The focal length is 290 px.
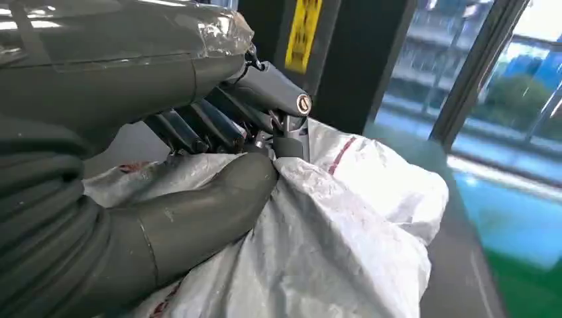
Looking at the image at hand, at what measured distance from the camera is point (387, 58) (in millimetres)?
231

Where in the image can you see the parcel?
[358,226]
